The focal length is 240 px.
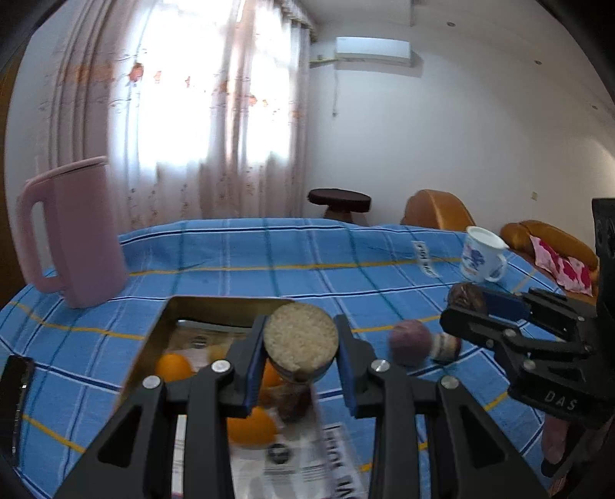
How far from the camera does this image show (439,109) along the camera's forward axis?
5.744 ft

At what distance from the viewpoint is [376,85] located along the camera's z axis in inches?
73.93

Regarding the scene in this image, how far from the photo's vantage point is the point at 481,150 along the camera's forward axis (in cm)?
175.2

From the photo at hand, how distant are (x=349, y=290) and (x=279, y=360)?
27.1 cm

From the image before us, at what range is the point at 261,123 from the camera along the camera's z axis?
5.206 feet

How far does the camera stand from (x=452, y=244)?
0.471 metres

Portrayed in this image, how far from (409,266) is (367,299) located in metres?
0.159

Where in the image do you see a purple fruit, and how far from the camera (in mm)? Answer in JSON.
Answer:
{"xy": [409, 342], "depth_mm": 203}

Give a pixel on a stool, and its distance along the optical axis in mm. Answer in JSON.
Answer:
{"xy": [340, 202], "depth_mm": 1997}

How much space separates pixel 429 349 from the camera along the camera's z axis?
20.3 cm

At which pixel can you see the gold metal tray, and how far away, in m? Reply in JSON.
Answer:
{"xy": [169, 319], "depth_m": 0.224}

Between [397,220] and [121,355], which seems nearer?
[121,355]

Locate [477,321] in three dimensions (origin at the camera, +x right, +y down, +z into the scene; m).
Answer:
(0.100, 0.033, 0.103)

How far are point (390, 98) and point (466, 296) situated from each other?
2.626m

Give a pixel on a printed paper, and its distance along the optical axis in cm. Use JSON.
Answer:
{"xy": [308, 457], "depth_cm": 13.1}

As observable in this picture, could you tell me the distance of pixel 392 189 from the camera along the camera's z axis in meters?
2.291

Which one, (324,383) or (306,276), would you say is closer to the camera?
(324,383)

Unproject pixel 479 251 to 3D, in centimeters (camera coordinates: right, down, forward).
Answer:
(35.7, -2.2, 37.2)

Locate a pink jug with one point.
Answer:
[77, 234]

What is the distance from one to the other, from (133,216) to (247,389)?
1.052 m

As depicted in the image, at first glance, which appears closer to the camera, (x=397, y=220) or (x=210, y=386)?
(x=210, y=386)

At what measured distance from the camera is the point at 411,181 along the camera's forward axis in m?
2.190
